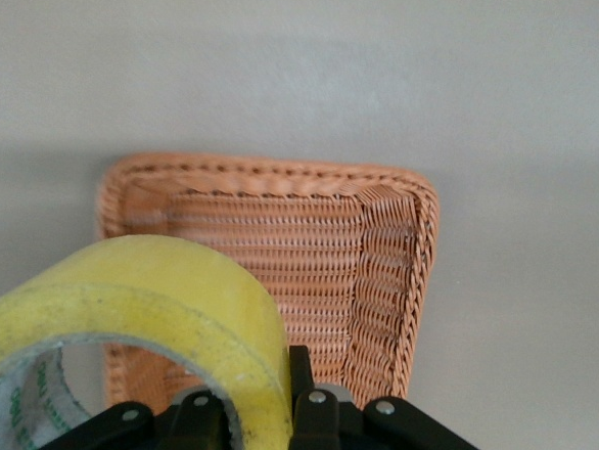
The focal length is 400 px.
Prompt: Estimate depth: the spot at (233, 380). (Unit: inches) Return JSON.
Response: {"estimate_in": 4}

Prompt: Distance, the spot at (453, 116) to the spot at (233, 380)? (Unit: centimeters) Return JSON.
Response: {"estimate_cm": 31}

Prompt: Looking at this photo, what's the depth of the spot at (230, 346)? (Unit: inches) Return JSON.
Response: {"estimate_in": 4}

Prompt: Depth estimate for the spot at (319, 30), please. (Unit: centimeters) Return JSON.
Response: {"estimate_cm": 31}

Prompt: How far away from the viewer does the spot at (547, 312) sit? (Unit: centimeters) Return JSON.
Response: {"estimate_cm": 41}

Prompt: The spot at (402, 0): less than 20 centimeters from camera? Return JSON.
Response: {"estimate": false}

